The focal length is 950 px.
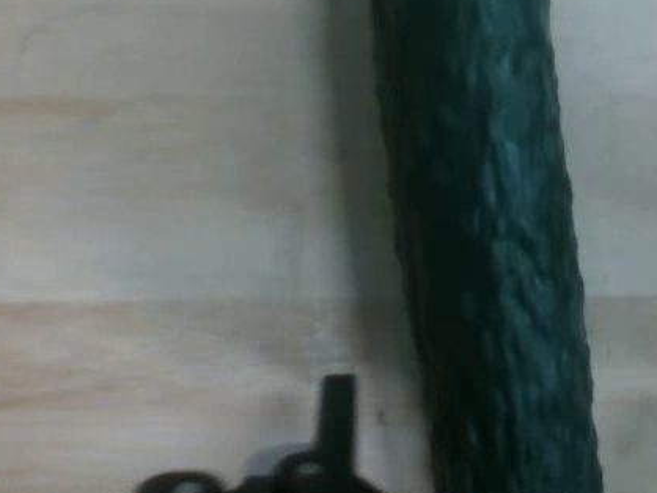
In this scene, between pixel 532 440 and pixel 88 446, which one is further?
pixel 88 446

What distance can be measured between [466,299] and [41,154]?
4.14 inches

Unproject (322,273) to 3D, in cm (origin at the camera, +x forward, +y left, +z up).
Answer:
(22.1, 0.1, -0.6)

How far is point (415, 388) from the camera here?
21.9 cm

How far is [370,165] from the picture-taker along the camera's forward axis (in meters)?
0.223

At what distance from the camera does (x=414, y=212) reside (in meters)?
0.195

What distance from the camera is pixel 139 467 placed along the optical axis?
0.718 feet

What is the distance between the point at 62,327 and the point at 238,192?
5.0 centimetres

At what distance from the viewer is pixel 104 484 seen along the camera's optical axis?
8.61 inches

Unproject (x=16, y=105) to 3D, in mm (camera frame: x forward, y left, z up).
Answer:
(225, 71, 32)

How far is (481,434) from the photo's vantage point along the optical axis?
185mm

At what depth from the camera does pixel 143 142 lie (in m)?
0.224

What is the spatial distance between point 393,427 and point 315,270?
41mm

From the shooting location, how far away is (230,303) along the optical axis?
0.725 feet

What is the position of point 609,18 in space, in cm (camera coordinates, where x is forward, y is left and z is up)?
(22.5, -6.7, 5.5)

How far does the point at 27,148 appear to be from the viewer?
224mm

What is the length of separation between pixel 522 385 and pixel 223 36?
0.107 meters

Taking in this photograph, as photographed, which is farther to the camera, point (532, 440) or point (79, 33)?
point (79, 33)

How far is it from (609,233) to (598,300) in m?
0.016

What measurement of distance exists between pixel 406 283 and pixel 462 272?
0.020m
